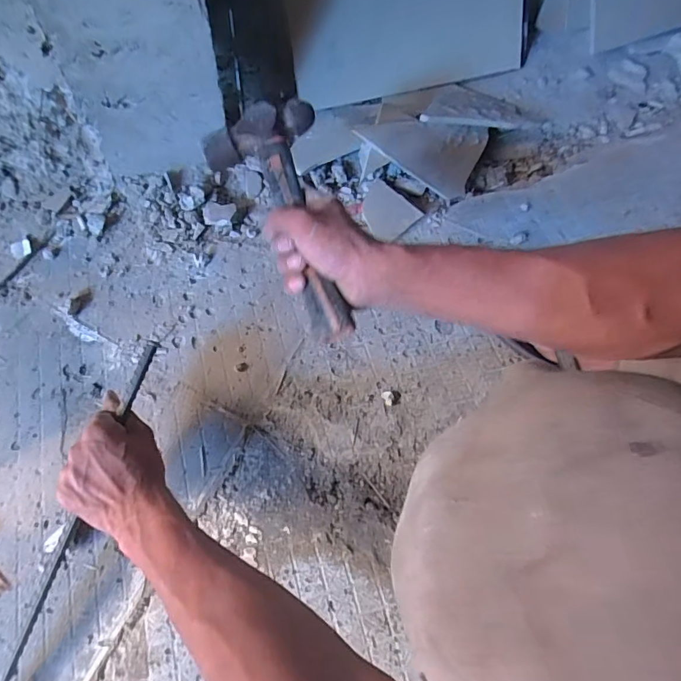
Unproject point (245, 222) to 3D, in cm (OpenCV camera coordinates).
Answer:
(-14.2, -17.5, 66.3)

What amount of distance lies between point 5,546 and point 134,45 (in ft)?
1.87

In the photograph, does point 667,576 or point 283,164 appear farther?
point 283,164

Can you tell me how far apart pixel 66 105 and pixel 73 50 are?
0.08 meters

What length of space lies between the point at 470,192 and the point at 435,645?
683 mm

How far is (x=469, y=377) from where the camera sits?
585mm

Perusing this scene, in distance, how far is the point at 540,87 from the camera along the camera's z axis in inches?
32.05

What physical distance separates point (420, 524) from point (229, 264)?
0.53m

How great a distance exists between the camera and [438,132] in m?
0.69

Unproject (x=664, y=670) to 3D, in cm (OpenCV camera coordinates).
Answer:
(6.4, 6.6, 10.3)

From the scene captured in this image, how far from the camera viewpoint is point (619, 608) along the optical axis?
10.9cm

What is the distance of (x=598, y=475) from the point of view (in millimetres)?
121

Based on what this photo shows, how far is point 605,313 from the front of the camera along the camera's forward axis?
1.132 ft

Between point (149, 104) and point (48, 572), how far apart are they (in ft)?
1.79

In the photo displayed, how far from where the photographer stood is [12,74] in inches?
19.32

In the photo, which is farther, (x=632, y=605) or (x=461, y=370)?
(x=461, y=370)

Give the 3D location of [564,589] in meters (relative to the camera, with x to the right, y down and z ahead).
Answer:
(0.051, 0.057, 0.116)

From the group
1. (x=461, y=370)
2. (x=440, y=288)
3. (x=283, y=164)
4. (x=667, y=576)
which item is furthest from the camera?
(x=461, y=370)

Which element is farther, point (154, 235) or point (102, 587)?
point (154, 235)

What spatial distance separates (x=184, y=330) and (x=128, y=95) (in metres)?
0.30

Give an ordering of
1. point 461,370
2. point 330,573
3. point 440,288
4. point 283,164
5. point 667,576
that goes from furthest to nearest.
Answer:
point 461,370 > point 330,573 > point 283,164 > point 440,288 > point 667,576

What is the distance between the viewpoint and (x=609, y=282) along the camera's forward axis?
0.34 m

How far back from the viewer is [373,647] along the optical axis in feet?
1.52
